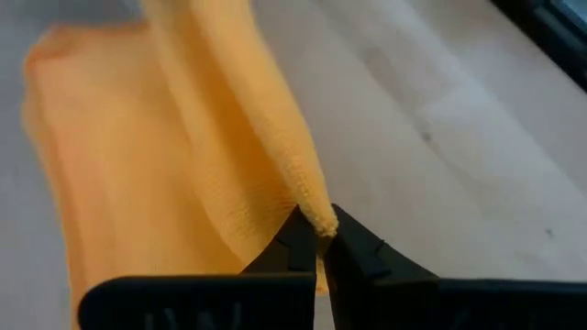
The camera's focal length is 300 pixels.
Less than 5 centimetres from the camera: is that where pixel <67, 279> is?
nope
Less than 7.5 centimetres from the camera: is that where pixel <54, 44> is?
nope
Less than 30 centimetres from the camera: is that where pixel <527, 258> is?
yep
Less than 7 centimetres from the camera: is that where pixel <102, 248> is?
nope
